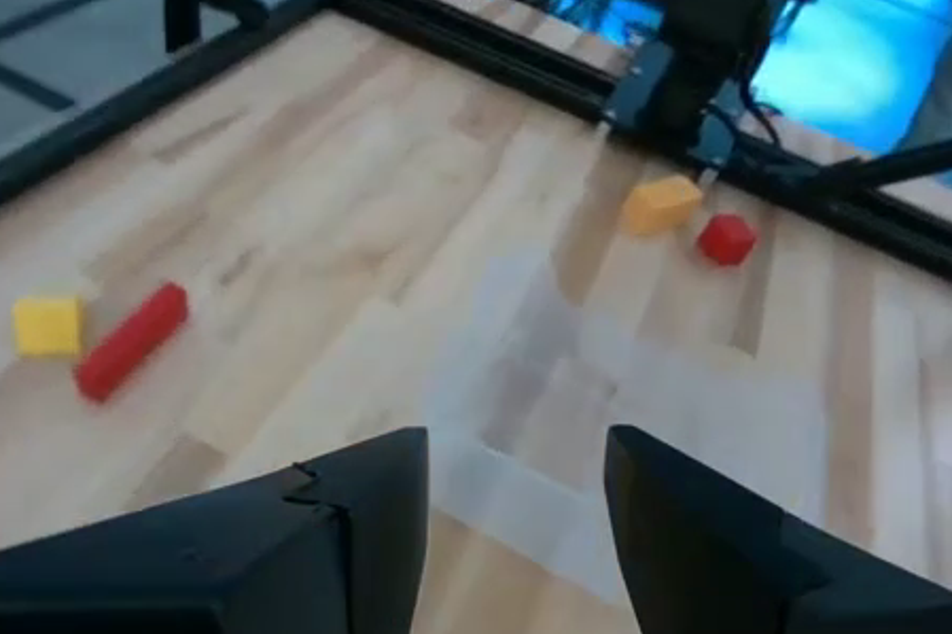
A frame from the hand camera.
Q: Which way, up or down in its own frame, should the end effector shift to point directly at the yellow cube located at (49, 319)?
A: down
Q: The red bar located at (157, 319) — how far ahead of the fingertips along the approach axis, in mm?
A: 265 millimetres
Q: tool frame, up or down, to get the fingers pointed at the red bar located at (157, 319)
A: down
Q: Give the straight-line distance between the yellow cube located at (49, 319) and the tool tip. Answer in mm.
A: 352 millimetres
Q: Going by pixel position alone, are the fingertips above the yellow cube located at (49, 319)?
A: no
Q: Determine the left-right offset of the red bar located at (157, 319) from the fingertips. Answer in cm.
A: 17.6 centimetres left
